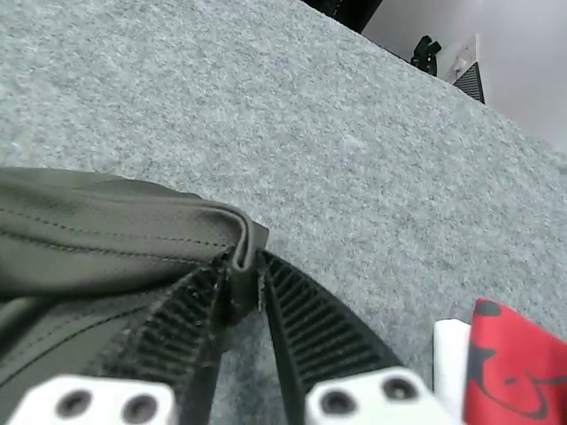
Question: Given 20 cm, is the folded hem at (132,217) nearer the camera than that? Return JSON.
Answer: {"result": true}

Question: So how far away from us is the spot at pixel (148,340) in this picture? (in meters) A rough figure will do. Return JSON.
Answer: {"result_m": 0.09}

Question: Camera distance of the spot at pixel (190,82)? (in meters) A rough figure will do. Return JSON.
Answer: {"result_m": 0.23}

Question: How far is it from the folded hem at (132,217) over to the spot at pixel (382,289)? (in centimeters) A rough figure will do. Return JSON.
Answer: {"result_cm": 12}

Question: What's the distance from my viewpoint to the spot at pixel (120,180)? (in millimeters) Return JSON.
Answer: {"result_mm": 174}

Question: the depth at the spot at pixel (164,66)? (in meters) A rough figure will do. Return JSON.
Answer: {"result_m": 0.23}

